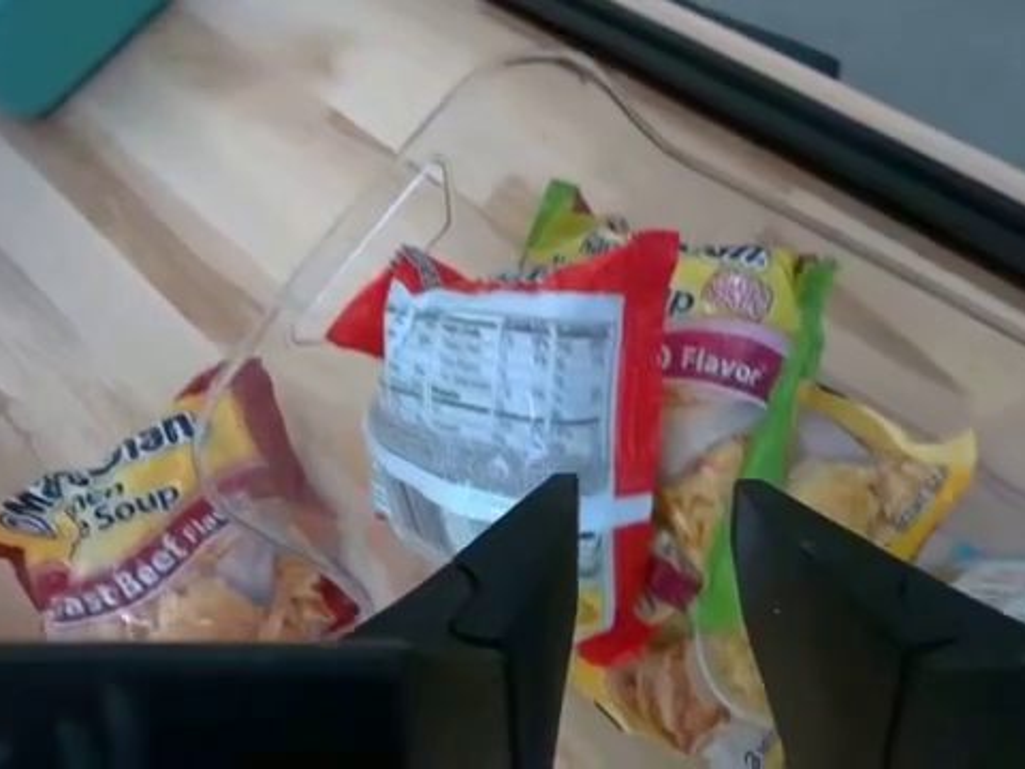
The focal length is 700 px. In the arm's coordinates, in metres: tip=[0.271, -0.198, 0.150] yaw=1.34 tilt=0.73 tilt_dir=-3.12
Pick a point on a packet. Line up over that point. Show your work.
Packet: pixel (139, 569)
Spot straight below the gripper: (701, 562)
Error right in the image ≈ -0.204 m
Error up in the image ≈ 0.001 m
Image right, in the arm's axes = (cos(yaw), sin(yaw)) = (cos(1.34), sin(1.34)) = (0.229, 0.973)
Image up, in the arm's axes = (-sin(yaw), cos(yaw)) = (-0.973, 0.229)
Move = error right × image right + error up × image up = -0.204 × (0.229, 0.973) + 0.001 × (-0.973, 0.229) = (-0.048, -0.198) m
Goal = tip + move = (0.271, -0.198) + (-0.048, -0.198) = (0.223, -0.396) m
Length of the move = √((-0.048)² + (-0.198)²) = 0.204 m
Lined up to begin with (within 0.02 m)? 0.204 ≥ 0.02, so no
